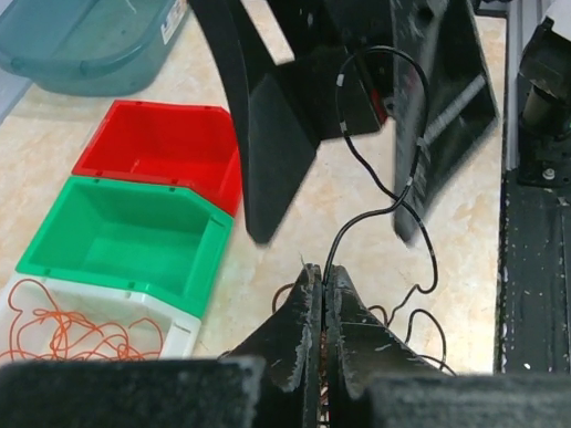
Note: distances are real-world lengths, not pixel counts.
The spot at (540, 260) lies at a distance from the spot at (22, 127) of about 71.3cm.
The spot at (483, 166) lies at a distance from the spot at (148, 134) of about 42.3cm.
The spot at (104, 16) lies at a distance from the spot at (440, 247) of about 70.0cm.
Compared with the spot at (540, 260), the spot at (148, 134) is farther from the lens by 13.1cm.
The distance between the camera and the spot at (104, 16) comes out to 85.3cm.
